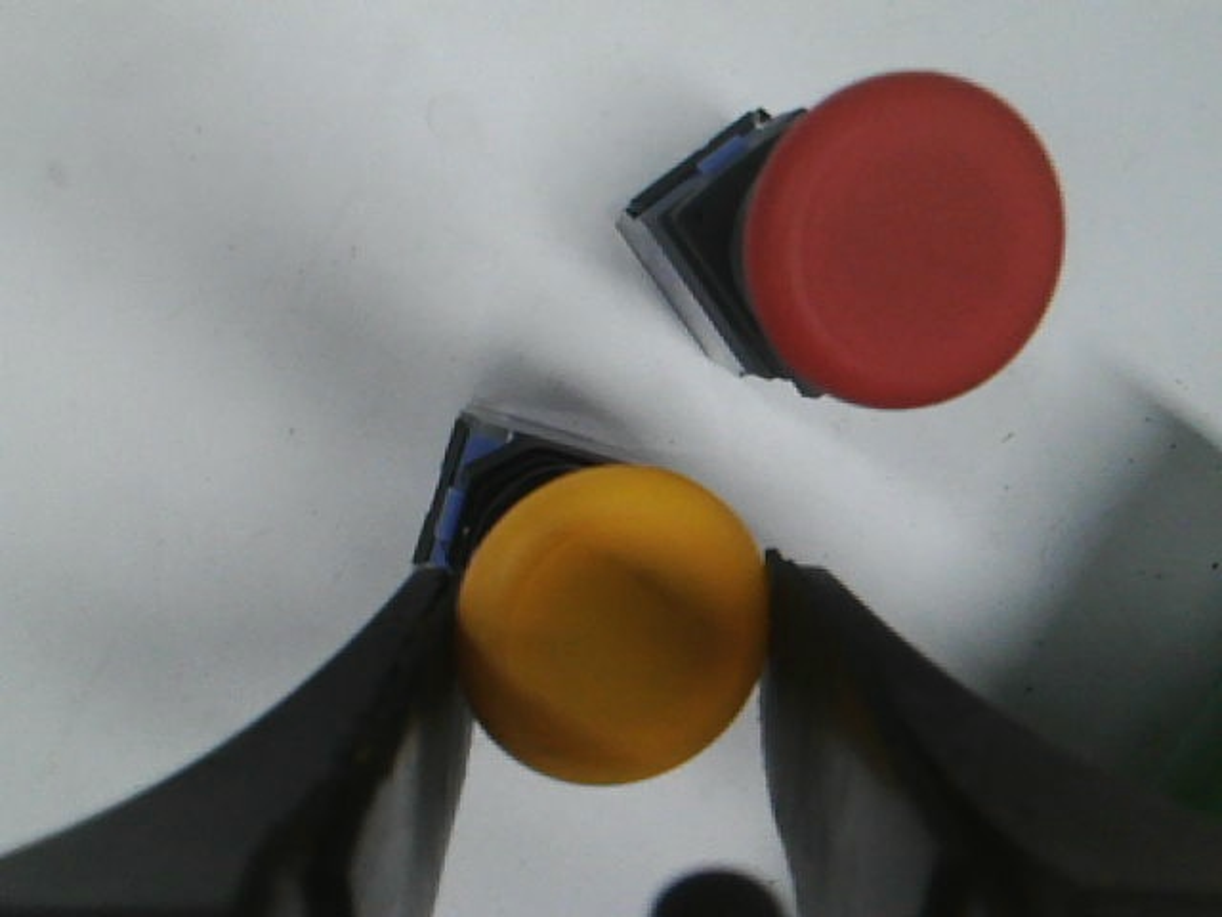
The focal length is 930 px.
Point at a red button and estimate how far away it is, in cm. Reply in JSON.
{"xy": [905, 228], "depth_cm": 10.6}
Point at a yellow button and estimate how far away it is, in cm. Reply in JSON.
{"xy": [613, 600], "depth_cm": 10.9}
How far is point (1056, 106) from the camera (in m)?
0.187
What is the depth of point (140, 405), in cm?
16.6
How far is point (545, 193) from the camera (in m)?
0.172
